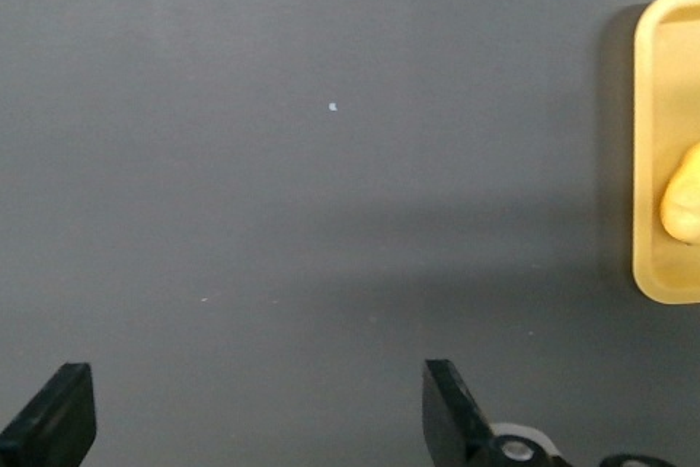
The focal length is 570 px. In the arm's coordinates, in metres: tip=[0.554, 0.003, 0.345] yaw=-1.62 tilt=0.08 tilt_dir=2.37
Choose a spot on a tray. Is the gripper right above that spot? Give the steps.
Tray: pixel (648, 136)
Going straight down, the gripper lands at: (305, 196)
Offset right in the picture ≈ 0.283 m
Offset up in the picture ≈ 0.052 m
Picture right, in the arm's axes = (cos(yaw), sin(yaw)) = (cos(-1.62), sin(-1.62)) = (-0.049, -0.999)
Picture up, in the arm's axes = (-sin(yaw), cos(yaw)) = (0.999, -0.049)
Move = offset right × picture right + offset up × picture up = 0.283 × (-0.049, -0.999) + 0.052 × (0.999, -0.049) = (0.038, -0.285) m
New position = tip + move = (0.554, 0.003) + (0.038, -0.285) = (0.592, -0.282) m
Distance to move = √(0.038² + (-0.285)²) = 0.288 m
Lined up (within 0.02 m)? 0.288 ≥ 0.02, so no
